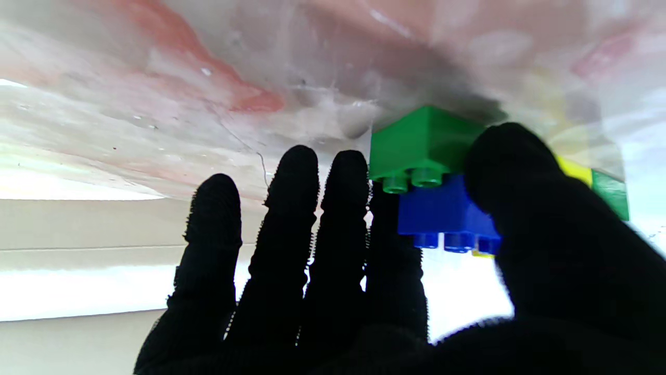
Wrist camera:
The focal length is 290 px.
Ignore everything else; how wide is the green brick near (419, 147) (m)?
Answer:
0.023
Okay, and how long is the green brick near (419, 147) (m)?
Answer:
0.038
